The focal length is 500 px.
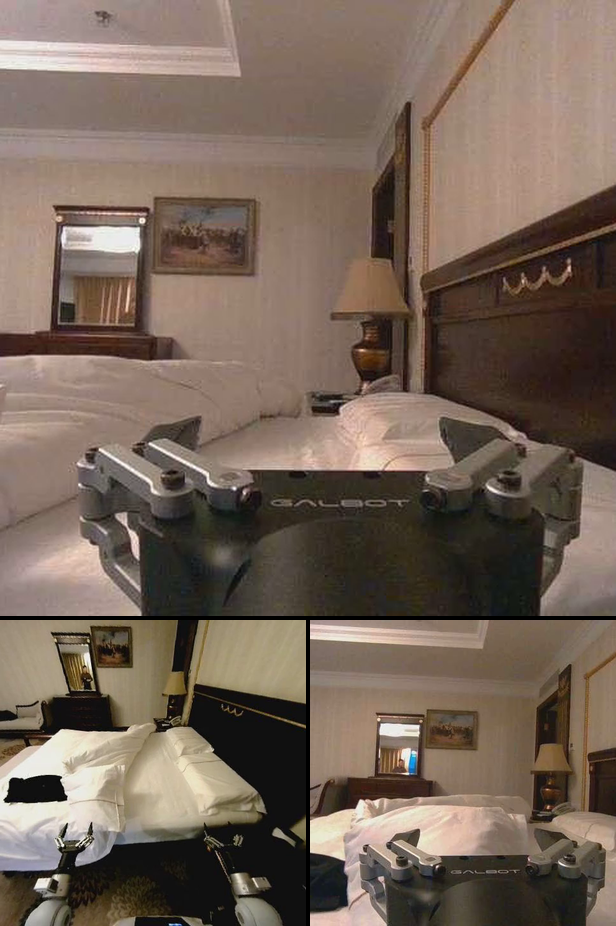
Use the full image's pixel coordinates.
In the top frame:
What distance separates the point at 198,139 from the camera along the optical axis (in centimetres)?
377.1

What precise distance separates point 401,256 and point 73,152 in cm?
260.6

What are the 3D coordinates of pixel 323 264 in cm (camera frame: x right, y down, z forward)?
(10.9, -31.9, 375.4)

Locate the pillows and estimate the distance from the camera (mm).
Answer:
(419, 417), 1316 mm

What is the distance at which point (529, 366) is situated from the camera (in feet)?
4.070

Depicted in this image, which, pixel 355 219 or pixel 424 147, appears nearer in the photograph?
pixel 424 147

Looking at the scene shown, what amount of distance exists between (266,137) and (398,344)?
1.963 meters

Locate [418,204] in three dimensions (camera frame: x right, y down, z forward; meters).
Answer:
(0.542, -0.506, 2.479)

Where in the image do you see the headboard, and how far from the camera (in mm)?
(587, 333), 1005 mm

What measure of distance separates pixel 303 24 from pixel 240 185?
4.852ft

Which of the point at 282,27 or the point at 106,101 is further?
the point at 106,101

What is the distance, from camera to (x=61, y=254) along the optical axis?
3652 mm

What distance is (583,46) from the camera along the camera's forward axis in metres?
1.113

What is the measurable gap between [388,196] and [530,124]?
227.3 cm

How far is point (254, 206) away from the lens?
12.330 feet

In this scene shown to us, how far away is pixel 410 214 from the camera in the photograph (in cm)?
266.6

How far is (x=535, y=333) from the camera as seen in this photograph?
3.977ft

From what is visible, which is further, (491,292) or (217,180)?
(217,180)

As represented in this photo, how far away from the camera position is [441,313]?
195.8 cm
